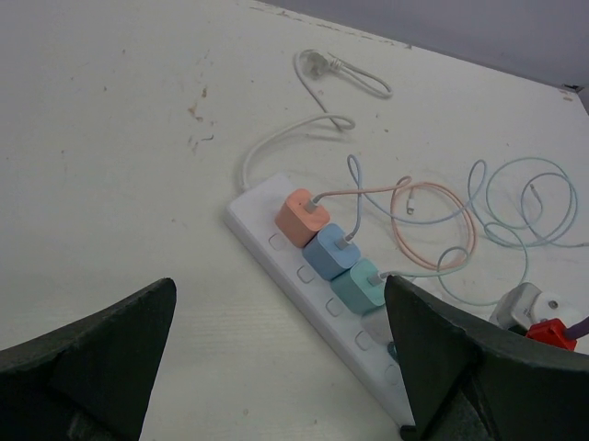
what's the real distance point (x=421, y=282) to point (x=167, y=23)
45.6 cm
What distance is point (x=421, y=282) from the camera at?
42.6 cm
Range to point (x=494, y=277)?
47.0 cm
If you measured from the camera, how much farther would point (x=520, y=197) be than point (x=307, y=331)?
20.1 cm
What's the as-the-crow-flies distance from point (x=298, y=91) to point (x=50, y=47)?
28.9 cm
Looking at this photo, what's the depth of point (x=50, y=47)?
38.7 cm
